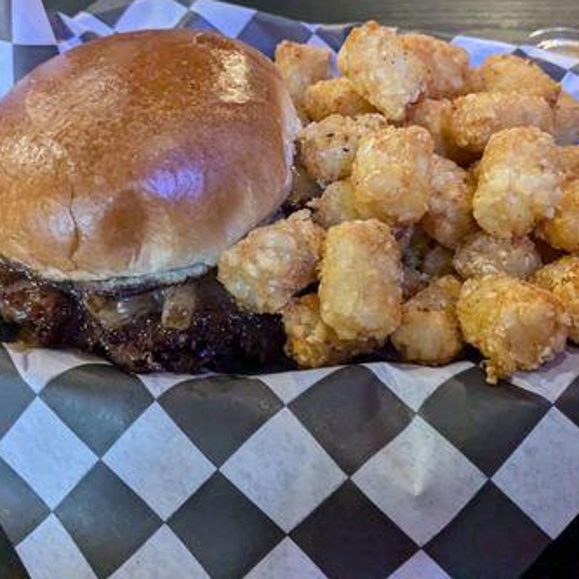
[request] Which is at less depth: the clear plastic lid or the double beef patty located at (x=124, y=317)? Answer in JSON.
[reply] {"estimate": "double beef patty"}
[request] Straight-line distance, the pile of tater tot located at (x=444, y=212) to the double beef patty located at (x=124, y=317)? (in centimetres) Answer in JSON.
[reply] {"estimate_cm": 12.2}
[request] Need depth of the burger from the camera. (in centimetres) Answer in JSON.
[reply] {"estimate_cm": 41.4}
